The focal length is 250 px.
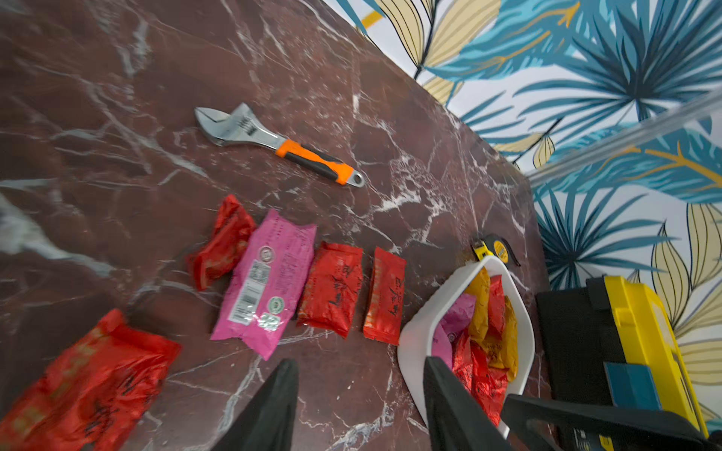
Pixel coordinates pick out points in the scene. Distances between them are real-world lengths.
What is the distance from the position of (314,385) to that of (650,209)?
0.829 meters

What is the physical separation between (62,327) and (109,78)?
19.5cm

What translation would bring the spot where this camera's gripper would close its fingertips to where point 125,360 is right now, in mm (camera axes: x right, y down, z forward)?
(-154, 33, 70)

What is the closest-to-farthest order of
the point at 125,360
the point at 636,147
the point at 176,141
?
1. the point at 125,360
2. the point at 176,141
3. the point at 636,147

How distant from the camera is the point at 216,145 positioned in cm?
26.1

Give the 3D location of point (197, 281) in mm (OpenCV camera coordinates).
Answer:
(-118, 39, 184)

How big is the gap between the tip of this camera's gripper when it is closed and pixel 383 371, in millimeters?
241

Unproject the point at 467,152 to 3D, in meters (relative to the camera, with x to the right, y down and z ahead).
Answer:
(0.251, -0.158, 0.591)

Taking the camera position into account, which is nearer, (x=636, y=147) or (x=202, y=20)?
(x=202, y=20)

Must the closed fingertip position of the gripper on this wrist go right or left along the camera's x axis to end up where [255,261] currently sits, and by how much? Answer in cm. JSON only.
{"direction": "left", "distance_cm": 9.3}

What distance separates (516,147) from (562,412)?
0.760 meters

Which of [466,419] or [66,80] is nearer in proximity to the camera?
[466,419]

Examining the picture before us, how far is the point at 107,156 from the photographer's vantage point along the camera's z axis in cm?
20.8

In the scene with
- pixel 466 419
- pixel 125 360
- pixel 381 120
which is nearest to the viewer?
pixel 466 419

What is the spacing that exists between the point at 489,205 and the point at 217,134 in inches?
21.86

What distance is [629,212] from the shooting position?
2.044 ft

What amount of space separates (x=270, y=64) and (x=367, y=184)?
0.640 feet

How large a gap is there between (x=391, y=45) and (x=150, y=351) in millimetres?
582

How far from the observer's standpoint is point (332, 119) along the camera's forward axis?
1.206ft

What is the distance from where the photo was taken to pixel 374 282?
1.038ft

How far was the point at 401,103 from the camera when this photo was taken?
0.485 m

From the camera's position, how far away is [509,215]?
636 millimetres

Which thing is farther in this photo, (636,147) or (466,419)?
(636,147)

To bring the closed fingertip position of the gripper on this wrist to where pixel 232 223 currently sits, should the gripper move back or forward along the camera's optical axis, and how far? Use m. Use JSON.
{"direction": "forward", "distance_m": 0.121}

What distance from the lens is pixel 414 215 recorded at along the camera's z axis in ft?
1.371

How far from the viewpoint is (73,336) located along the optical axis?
0.172 metres

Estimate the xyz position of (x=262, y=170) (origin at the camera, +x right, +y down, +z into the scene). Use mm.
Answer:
(-109, -57, 283)
